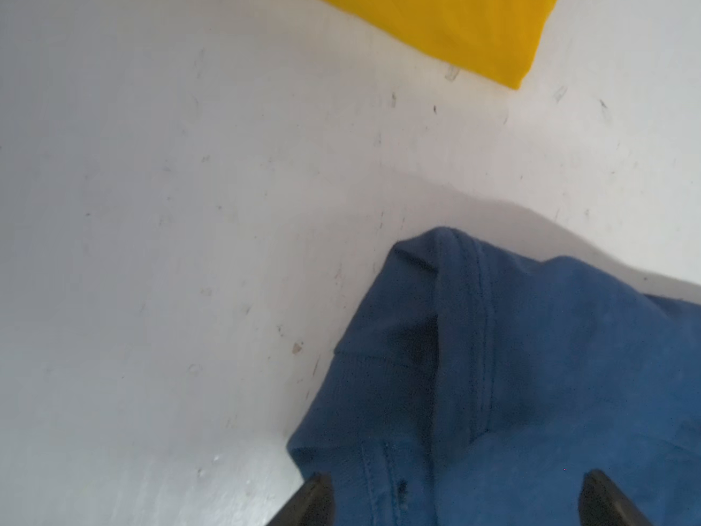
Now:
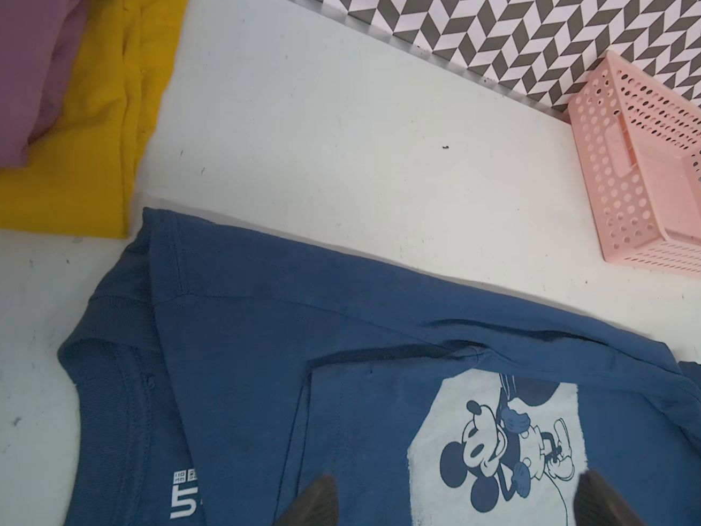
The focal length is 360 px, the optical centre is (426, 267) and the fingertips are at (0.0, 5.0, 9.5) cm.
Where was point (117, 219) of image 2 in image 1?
[516, 50]
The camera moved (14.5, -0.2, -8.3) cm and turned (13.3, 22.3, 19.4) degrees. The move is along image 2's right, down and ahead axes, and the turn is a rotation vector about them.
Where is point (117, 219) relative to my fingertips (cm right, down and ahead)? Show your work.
In image 1: (516, 50)
Lens distortion: small
With the camera's turn undone = (516, 50) rotated by (-13.3, -22.3, -19.4) degrees = (317, 156)
Parallax in x = 317 − 117 = 200 px
Pixels from centre = 317 − 426 = -109 px
Depth = (focal length × move right − pixels from centre × move ahead) / parallax = (360 × 14.5 − (-109) × (-8.3)) / 200 = (5220 − 904.7) / 200 = 4315.3 / 200 = 21.6 cm
Right of the camera ≈ -18.6 cm
Down from the camera ≈ -2.7 cm
From the fingertips = (right, down, depth) − fingertips = (-18.6, -2.7, 21.6) − (0.0, 5.0, 9.5) = (-18.6, -7.7, 12.1) cm
If I closed now, would that point be between the fingertips? no
